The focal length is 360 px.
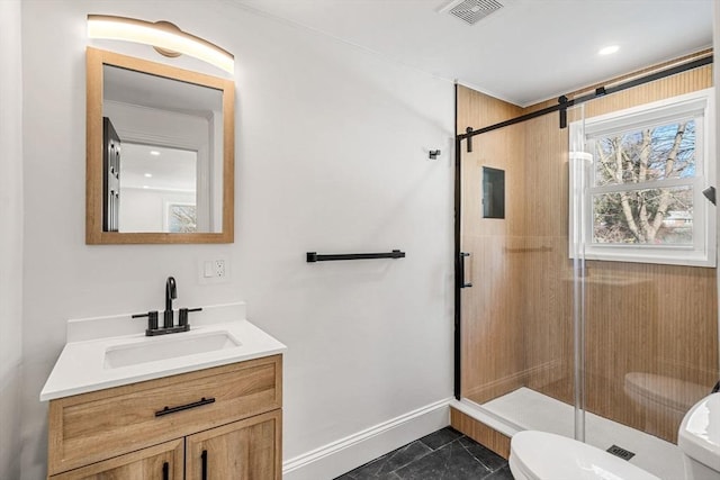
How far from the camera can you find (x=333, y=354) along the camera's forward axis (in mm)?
2027

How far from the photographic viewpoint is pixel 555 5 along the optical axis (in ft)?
5.63

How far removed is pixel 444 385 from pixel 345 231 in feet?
4.43

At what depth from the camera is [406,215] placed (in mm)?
2352

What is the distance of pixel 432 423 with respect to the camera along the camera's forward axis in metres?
2.44

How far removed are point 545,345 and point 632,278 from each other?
2.16 feet

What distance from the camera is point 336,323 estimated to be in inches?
80.6

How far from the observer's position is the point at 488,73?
2.45 meters

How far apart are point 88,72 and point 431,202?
1915mm

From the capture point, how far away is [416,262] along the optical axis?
241 cm

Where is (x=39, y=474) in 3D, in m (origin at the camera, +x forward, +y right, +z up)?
(1.33, -1.17, -0.86)

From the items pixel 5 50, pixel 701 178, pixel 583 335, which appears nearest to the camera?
pixel 5 50

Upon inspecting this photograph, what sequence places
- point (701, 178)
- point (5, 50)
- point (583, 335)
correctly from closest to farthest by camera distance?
point (5, 50) → point (701, 178) → point (583, 335)

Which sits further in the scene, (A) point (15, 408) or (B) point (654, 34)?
(B) point (654, 34)

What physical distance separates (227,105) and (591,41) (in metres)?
1.98

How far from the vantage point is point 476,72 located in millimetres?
2443

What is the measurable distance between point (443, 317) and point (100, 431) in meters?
2.02

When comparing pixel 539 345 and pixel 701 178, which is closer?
pixel 701 178

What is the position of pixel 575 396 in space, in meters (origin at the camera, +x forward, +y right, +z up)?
(2.22, 1.31, -0.95)

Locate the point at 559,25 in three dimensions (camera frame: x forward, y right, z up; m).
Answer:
(1.87, 1.03, 1.11)

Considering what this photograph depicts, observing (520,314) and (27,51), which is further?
(520,314)

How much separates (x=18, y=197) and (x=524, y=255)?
2600mm

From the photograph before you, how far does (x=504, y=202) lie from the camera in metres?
2.52
